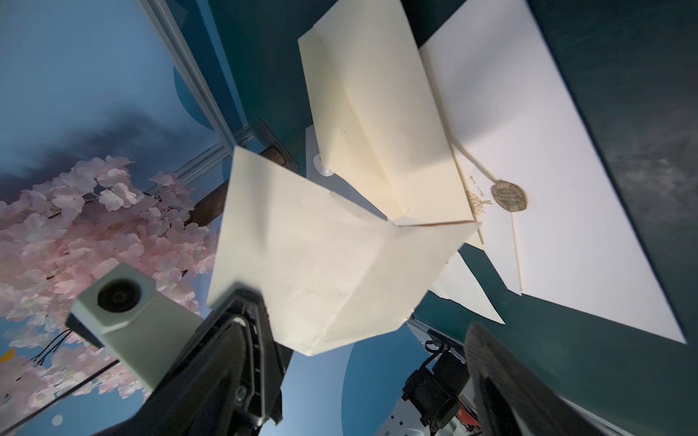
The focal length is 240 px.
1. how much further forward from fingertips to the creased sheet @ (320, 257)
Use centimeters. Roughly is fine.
Approx. 2cm.
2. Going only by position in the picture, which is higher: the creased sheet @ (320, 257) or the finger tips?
The creased sheet @ (320, 257).
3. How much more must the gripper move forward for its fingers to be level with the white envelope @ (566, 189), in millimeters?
Approx. 68mm.
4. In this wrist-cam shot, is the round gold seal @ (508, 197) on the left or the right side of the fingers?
Right.
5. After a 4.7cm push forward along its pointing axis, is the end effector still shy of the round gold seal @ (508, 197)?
Yep.
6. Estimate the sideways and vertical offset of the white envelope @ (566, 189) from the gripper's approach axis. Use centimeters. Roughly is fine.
12cm to the right and 3cm up.
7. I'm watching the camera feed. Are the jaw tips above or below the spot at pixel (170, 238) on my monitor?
Below.
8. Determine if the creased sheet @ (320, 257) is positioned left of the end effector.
Yep.
